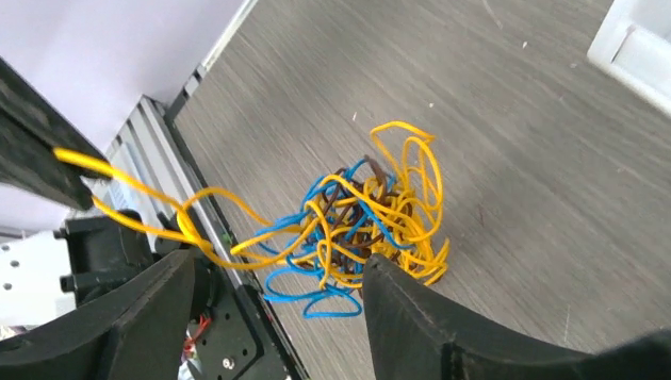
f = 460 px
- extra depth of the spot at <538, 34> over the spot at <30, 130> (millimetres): 220
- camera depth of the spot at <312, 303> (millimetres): 379
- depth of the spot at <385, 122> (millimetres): 386
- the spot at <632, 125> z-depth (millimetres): 287
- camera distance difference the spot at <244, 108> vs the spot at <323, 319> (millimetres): 122
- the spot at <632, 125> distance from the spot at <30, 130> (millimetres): 306
